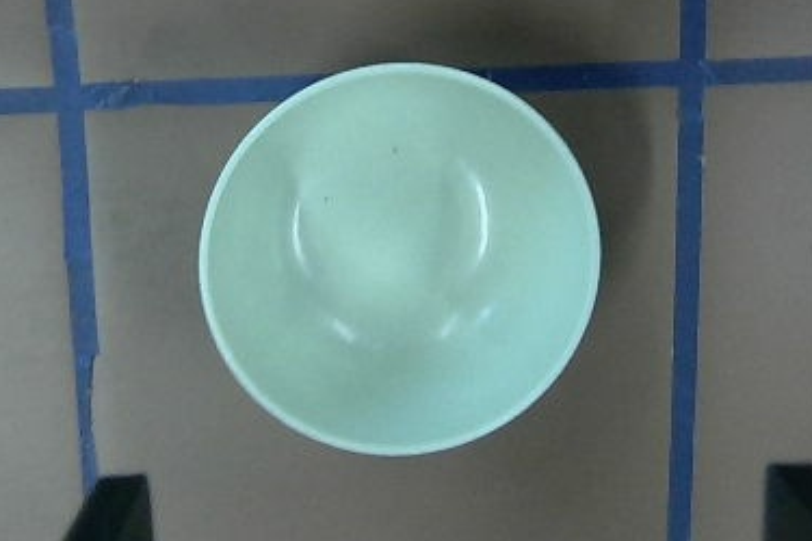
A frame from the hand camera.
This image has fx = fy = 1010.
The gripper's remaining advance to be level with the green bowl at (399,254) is 23.1 centimetres.
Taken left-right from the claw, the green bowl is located 0.4 centimetres left.
